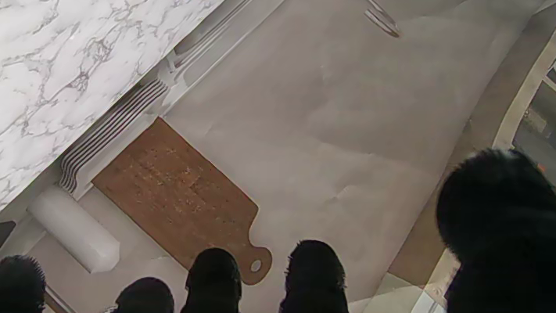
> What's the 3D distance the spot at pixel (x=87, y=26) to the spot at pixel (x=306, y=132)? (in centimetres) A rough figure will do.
About 53 centimetres
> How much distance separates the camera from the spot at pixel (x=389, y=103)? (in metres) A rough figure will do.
About 0.92 metres
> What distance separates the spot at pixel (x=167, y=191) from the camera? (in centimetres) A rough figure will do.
About 70 centimetres
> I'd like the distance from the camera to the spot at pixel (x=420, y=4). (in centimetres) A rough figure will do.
About 103 centimetres
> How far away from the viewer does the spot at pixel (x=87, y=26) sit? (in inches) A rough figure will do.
About 14 inches
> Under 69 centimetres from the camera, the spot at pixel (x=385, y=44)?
No
